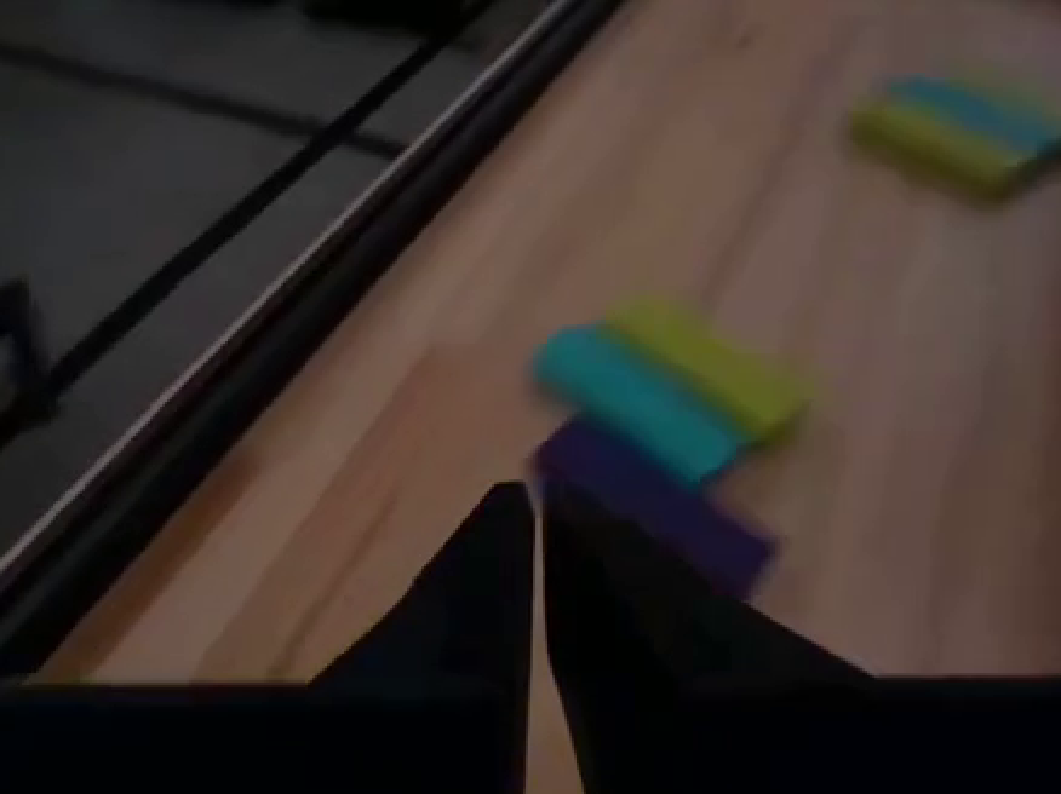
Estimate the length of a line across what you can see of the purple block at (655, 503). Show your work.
Real size ≈ 7.3 cm
Endpoints: (552, 436), (761, 572)
Size in the image = √((761 - 552)² + (572 - 436)²) = 249 px
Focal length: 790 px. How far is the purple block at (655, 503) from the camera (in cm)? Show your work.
Distance from the camera = focal length × real size / size in the image = 790 × 7.3 / 249 = 23.2 cm
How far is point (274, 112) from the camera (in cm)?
207.6
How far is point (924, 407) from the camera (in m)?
0.267
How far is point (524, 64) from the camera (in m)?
0.410
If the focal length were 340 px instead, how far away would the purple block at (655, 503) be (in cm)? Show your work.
Distance from the camera = focal length × real size / size in the image = 340 × 7.3 / 249 = 10.0 cm
